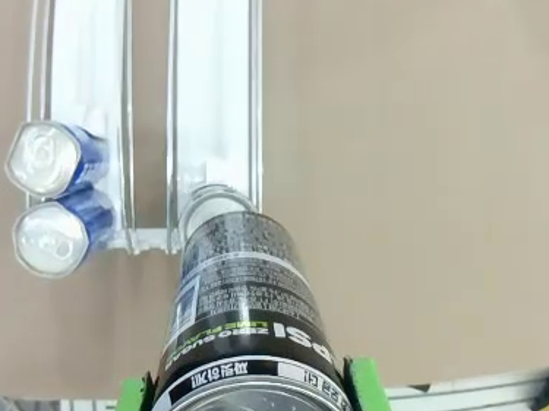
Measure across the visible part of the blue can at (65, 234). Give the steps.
Real span ≈ 4.6 cm
Edge pixels: (49, 201), (80, 263)
Span in pixels = √((80 - 49)² + (263 - 201)²) = 69 px
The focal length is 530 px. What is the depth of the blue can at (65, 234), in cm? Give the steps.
Depth = focal length × real span / span in pixels = 530 × 4.6 / 69 = 35.3 cm
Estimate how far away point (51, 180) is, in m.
0.337
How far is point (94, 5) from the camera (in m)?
0.455
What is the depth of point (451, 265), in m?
0.510
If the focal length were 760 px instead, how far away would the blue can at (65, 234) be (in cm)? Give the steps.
Depth = focal length × real span / span in pixels = 760 × 4.6 / 69 = 50.7 cm
